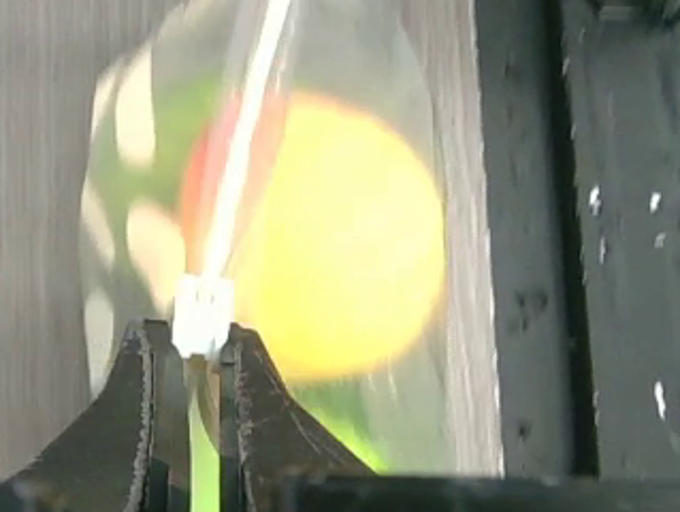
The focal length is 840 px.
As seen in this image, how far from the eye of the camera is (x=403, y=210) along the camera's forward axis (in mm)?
235

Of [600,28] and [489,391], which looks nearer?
[489,391]

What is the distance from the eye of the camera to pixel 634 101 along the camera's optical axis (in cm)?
40.8

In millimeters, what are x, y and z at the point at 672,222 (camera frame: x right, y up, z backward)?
(149, 15, -404)

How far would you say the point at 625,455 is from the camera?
0.387 meters

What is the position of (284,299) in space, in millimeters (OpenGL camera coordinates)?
(-15, -12, -226)

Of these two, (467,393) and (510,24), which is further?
(510,24)

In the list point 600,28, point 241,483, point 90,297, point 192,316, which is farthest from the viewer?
point 600,28

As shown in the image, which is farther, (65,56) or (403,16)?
(403,16)

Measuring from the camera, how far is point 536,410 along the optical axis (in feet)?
1.305

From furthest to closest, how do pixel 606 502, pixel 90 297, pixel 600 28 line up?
pixel 600 28, pixel 90 297, pixel 606 502

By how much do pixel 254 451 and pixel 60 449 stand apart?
2.1cm

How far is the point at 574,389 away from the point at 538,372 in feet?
0.058

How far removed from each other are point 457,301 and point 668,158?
0.395 feet

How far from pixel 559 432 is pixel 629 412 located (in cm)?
3.1

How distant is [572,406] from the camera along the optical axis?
400mm

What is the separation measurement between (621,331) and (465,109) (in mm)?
121

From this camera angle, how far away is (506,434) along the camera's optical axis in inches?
15.50

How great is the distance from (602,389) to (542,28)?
0.171m

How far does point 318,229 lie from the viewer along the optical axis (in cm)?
22.8

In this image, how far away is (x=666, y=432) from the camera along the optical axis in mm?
391

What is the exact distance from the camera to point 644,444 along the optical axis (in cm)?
38.9

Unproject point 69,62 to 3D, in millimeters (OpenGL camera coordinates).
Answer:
(-121, 87, -362)
